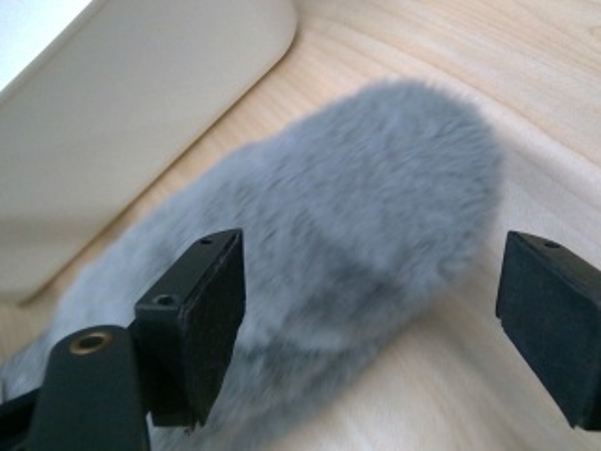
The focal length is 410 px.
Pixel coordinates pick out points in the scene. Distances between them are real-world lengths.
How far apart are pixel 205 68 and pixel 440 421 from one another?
0.643ft

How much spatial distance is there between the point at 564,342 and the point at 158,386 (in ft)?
0.243

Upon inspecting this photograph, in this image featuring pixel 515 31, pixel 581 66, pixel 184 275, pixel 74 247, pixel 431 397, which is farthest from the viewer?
pixel 74 247

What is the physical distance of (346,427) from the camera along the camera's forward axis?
156 mm

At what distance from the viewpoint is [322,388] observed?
0.535ft

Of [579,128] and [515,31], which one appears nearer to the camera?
[579,128]

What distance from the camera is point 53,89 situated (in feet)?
0.587

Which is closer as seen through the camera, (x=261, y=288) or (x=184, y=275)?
(x=184, y=275)

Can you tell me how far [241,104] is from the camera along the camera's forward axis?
25.1cm

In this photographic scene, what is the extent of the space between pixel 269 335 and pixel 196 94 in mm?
139

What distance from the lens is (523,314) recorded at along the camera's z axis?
87mm

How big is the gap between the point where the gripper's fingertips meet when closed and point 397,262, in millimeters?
41

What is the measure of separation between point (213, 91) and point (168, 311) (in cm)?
18.6

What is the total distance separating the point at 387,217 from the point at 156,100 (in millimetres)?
134

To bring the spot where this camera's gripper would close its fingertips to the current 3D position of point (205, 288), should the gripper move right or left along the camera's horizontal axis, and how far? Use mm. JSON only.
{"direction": "left", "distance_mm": 35}

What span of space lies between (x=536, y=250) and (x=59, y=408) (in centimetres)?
8.8

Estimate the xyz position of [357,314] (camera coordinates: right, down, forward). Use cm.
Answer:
(2.1, 3.2, 14.7)

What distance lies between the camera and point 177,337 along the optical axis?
2.69 inches

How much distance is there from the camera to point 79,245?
250 mm

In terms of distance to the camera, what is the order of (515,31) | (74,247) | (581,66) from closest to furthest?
(581,66), (515,31), (74,247)

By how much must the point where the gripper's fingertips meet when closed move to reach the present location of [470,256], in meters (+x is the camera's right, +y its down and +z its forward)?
(0.048, 0.005, 0.040)

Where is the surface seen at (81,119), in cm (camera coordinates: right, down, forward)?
(-10.0, -4.9, 19.6)

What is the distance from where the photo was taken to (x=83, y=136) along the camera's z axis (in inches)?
7.97

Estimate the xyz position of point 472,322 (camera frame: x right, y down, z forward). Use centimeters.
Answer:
(6.5, 3.7, 14.9)

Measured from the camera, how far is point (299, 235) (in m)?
0.165

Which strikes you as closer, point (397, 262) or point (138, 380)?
point (138, 380)

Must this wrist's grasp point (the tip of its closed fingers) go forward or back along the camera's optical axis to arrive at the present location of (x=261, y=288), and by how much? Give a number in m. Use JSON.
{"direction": "forward", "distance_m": 0.050}
